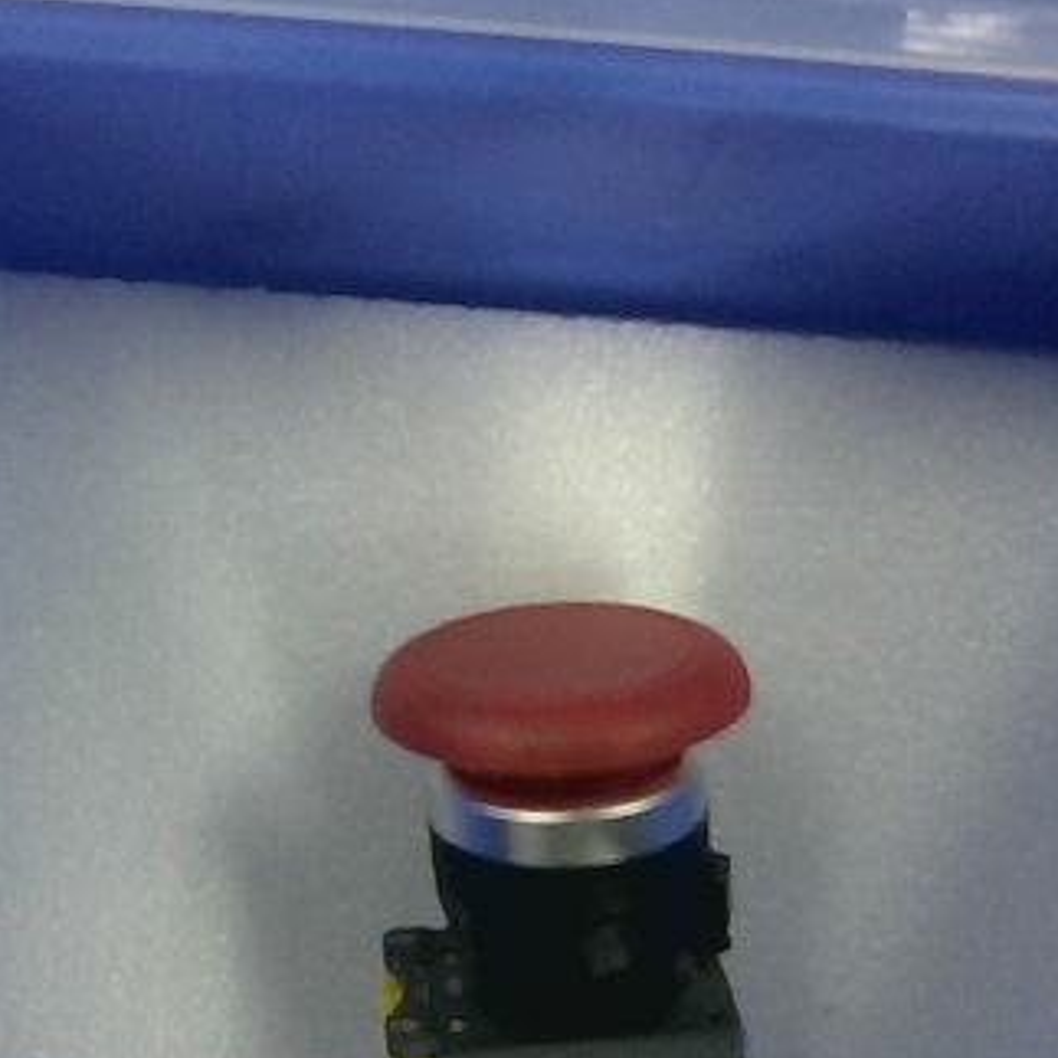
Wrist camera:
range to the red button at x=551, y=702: 0.15 metres
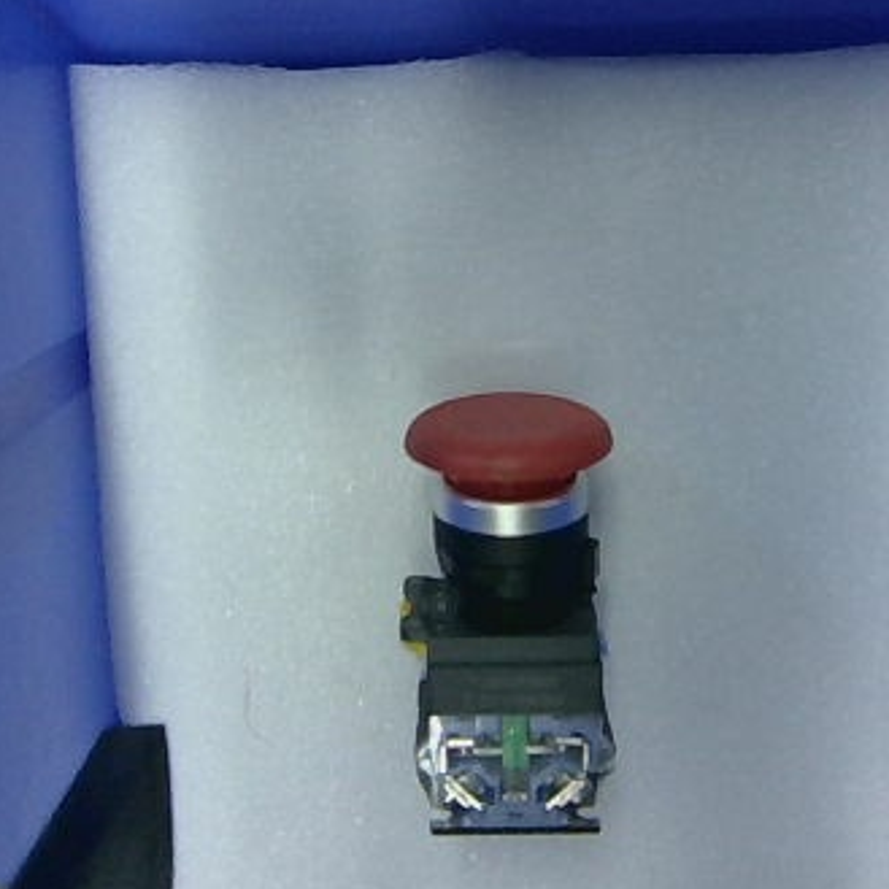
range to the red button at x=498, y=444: 0.22 metres
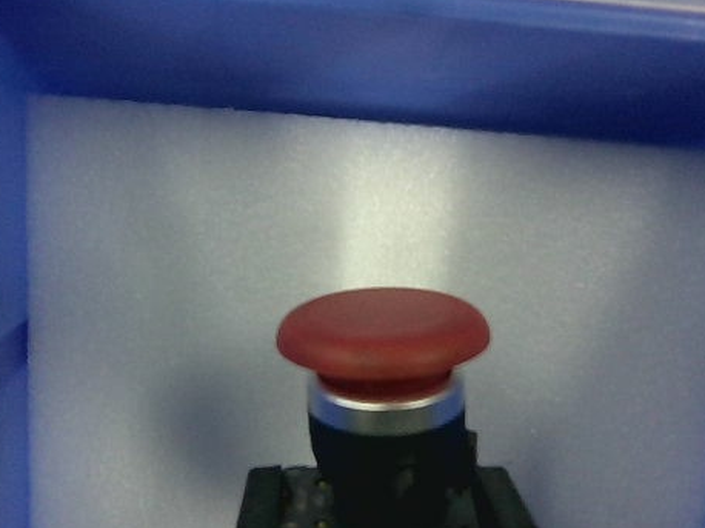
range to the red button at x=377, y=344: 0.13 metres
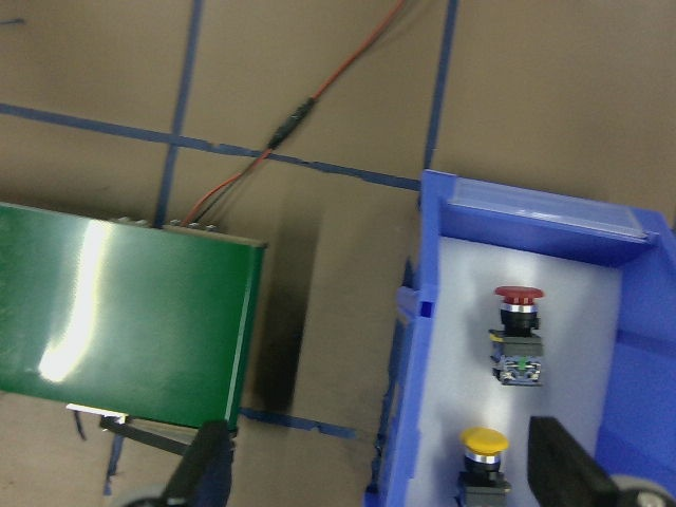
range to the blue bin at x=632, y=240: 0.39 metres
